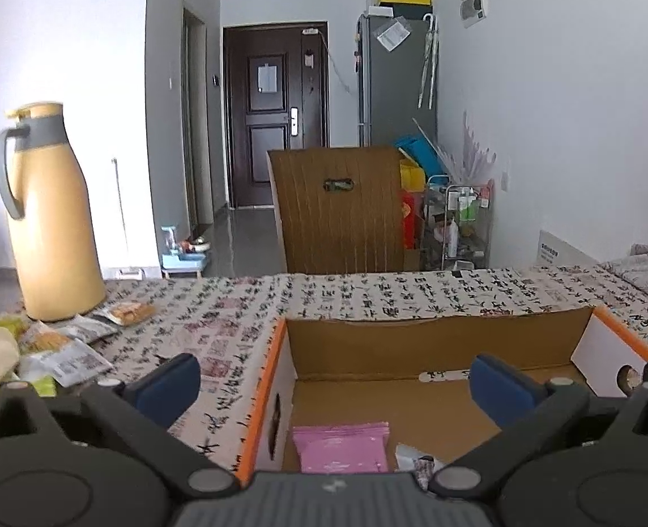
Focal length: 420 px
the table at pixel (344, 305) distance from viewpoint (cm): 58.9
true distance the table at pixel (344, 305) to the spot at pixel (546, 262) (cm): 123.0
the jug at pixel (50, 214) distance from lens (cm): 49.5
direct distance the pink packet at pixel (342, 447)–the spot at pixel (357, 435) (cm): 1.7
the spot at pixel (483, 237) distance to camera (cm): 212.6
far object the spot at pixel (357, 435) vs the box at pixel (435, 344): box at pixel (435, 344)
